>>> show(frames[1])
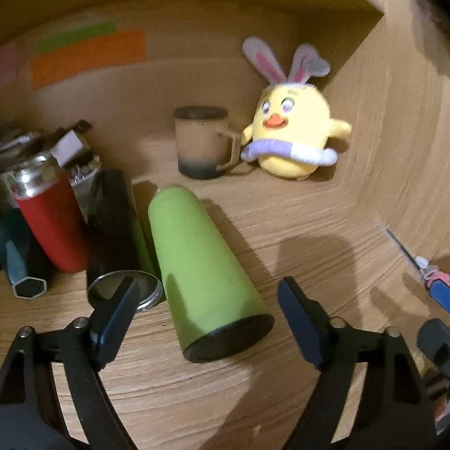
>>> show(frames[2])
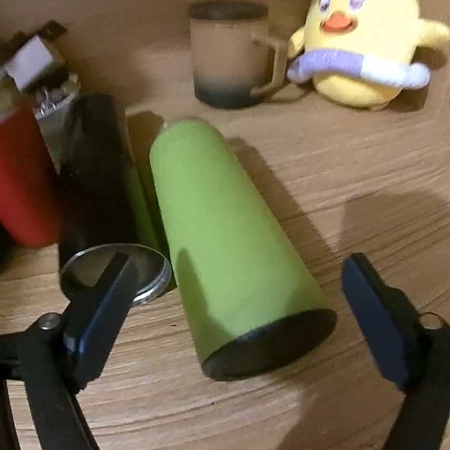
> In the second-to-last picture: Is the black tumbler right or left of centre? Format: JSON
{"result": "left"}
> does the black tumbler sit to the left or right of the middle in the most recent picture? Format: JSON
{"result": "left"}
